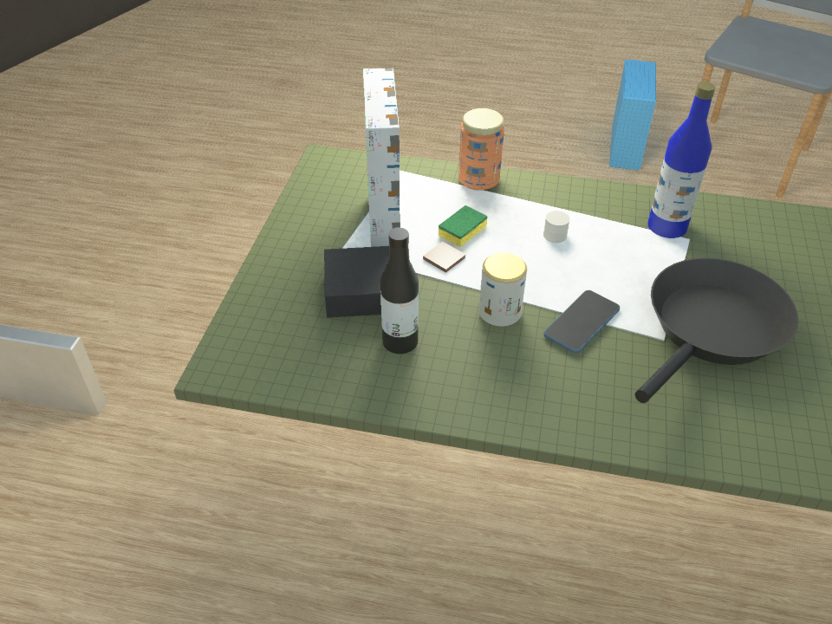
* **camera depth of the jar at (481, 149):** 1.60 m
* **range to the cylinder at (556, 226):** 1.53 m
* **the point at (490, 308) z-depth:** 1.37 m
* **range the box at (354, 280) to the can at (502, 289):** 0.26 m
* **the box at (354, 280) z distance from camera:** 1.40 m
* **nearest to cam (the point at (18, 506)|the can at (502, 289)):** the can at (502, 289)
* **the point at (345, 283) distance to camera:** 1.39 m
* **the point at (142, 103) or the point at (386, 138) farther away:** the point at (142, 103)
